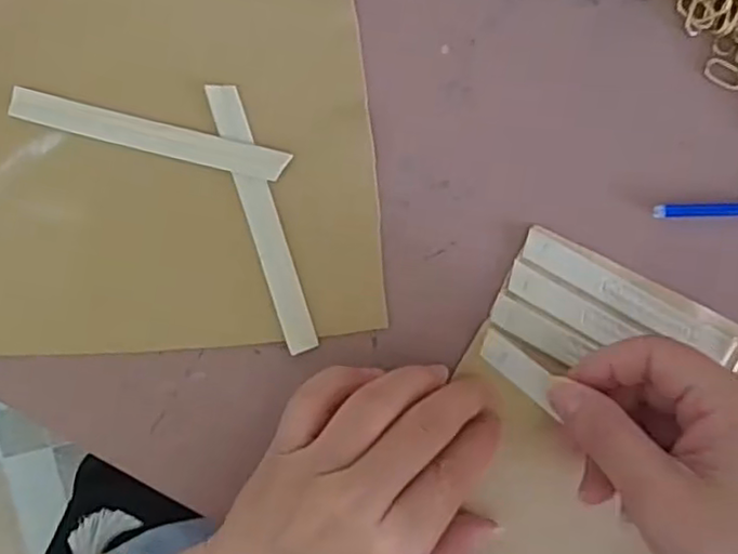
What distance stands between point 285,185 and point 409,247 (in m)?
0.060

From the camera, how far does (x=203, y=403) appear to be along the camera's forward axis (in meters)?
0.304

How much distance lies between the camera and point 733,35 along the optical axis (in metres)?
0.295

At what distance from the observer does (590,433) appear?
0.265 metres

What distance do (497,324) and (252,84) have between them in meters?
0.147

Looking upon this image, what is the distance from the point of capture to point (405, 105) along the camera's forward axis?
29.9 cm

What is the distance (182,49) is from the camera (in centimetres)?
29.5

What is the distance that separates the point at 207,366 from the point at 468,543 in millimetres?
135

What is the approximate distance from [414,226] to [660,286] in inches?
4.31

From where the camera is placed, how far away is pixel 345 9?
0.972 ft

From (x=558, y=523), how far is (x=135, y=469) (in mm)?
189

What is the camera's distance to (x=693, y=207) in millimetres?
297

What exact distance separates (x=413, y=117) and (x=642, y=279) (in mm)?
121

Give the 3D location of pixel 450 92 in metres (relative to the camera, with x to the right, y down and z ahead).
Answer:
(0.035, -0.080, 0.300)

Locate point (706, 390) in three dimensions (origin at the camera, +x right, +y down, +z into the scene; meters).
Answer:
(0.119, 0.040, 0.245)

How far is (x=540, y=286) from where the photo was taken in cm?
30.1

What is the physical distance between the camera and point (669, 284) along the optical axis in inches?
12.02

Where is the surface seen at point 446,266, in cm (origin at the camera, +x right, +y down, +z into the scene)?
(3.4, -0.4, 30.3)
